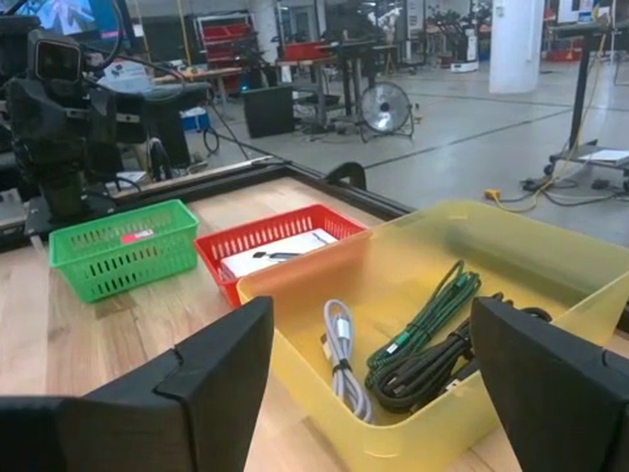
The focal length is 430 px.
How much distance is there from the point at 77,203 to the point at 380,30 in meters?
4.108

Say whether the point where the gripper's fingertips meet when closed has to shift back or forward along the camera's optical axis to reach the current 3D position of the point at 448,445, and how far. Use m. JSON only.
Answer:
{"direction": "forward", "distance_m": 0.128}

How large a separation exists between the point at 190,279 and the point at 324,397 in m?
0.284

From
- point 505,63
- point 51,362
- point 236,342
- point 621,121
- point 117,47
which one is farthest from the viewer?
point 505,63

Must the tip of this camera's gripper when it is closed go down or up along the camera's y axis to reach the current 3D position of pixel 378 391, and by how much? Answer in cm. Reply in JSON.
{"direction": "down", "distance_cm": 8.3}

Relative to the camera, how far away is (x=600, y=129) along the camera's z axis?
10.057 feet

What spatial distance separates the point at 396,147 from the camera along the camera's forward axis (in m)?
3.799

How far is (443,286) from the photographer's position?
362 mm

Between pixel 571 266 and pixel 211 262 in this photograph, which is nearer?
pixel 571 266

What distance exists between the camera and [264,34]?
14.026 feet

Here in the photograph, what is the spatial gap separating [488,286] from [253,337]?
36.8 centimetres

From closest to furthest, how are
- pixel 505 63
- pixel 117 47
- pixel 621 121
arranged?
pixel 117 47
pixel 621 121
pixel 505 63

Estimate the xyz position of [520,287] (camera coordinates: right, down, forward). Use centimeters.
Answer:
(19.5, 4.9, 39.1)

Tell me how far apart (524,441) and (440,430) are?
6.32 inches

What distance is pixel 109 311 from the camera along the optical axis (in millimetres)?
447

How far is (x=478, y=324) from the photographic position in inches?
3.93

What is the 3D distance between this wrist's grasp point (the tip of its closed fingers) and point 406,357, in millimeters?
204

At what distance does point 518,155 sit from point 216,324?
3612mm

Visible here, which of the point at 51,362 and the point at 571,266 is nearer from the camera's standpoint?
the point at 571,266

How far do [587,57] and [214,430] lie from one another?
3.309m

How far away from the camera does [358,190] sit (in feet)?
2.134

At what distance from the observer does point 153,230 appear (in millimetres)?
566

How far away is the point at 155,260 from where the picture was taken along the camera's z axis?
481 mm

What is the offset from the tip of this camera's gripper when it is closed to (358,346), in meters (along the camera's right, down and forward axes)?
(0.021, 0.072, 0.242)

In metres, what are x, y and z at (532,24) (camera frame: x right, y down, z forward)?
(2.077, -2.014, 3.936)

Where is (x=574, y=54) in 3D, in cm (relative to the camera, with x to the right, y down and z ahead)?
(295.0, -205.9, 466.4)

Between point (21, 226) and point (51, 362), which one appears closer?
point (51, 362)
